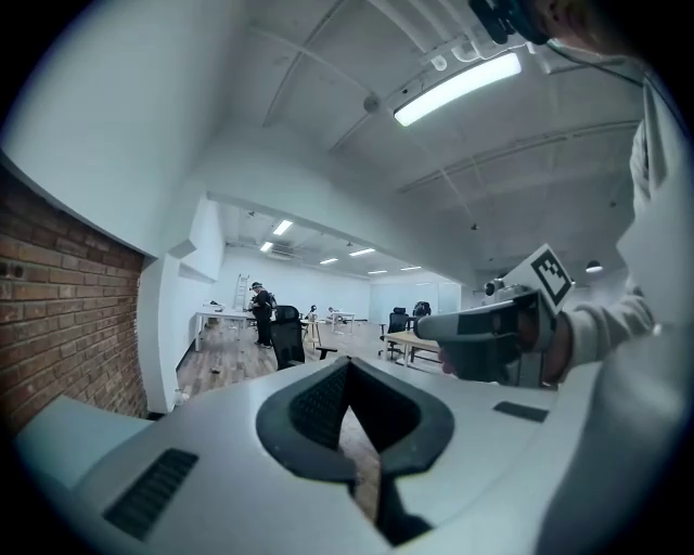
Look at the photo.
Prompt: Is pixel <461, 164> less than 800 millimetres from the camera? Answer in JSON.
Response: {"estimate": false}

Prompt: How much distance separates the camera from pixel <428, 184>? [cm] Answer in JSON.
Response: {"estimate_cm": 274}

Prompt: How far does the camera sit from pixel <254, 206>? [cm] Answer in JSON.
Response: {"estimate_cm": 157}

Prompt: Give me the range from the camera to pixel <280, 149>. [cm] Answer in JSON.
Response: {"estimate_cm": 164}

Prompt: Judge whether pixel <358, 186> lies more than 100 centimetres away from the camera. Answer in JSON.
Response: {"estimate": true}

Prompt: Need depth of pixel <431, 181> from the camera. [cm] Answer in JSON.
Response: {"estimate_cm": 264}

